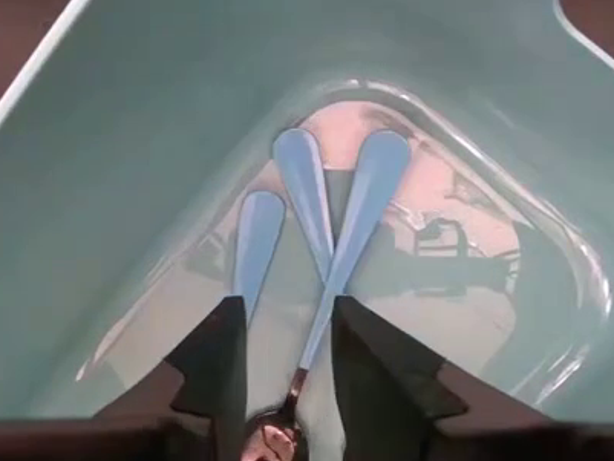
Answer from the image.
- Tell me which of pixel 607,232 and pixel 427,372 sits nearer to the lens.
- pixel 427,372
- How much greater is the camera distance to pixel 150,340 than to pixel 69,167?
- about 9.2 centimetres
- If I drew a straight line from pixel 202,250 to pixel 607,5, how long would it be?
- about 16.9 centimetres
- Which sits closer to the camera, pixel 45,426 or pixel 607,5, in this frame?
- pixel 45,426
- depth from camera for pixel 202,250
- about 20.3 centimetres
- How distant is pixel 607,232 from pixel 69,167?
- about 18.3 centimetres
